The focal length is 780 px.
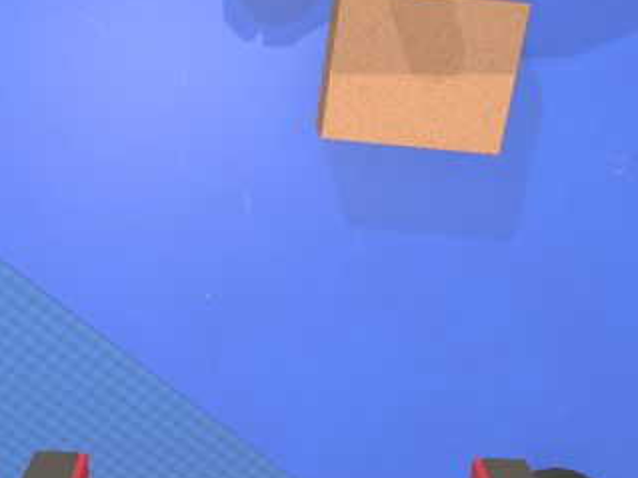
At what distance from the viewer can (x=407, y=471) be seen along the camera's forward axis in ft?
1.915

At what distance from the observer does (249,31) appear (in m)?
0.449

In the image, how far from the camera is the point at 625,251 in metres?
0.535

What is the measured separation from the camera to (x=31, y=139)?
458 millimetres

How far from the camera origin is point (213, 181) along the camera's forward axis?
482 mm

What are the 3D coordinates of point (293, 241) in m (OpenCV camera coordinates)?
(-0.017, 0.001, 0.504)

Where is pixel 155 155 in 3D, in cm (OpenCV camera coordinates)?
(-10.1, -5.2, 47.1)

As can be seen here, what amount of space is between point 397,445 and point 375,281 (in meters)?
0.131

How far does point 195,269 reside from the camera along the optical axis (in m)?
0.504

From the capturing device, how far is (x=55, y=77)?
0.445 meters

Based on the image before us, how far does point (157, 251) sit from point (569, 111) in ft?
0.899

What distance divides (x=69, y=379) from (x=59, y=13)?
109.5cm

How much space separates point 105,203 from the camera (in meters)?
0.479

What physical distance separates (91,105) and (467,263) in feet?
0.863
